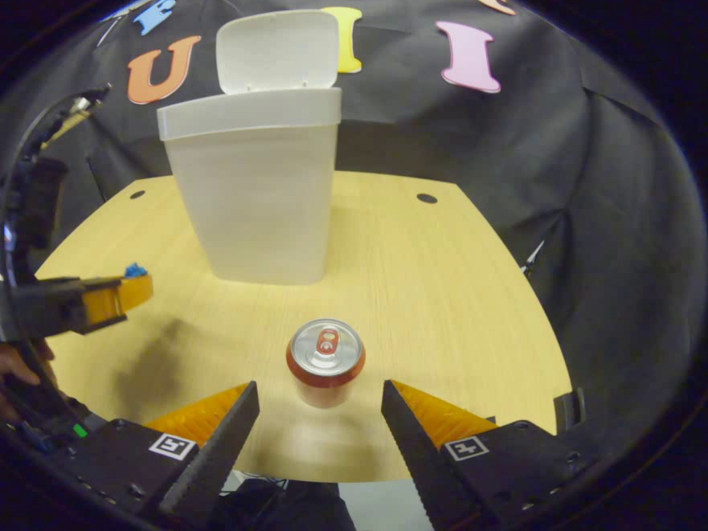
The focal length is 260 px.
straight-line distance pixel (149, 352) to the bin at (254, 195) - 0.27 m
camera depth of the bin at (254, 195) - 0.26 m
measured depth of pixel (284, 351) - 0.28 m
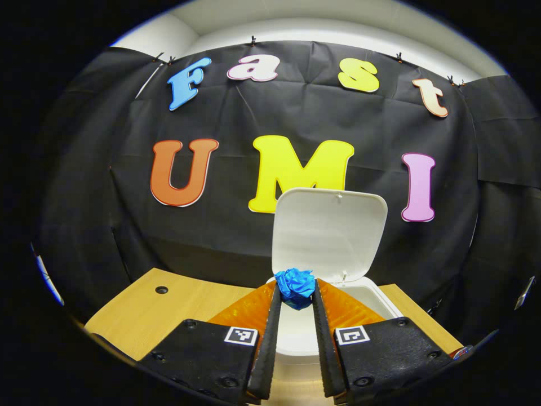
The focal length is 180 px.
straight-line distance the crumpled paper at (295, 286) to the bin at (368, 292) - 0.23 m
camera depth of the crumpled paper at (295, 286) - 0.12 m
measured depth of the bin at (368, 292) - 0.25 m
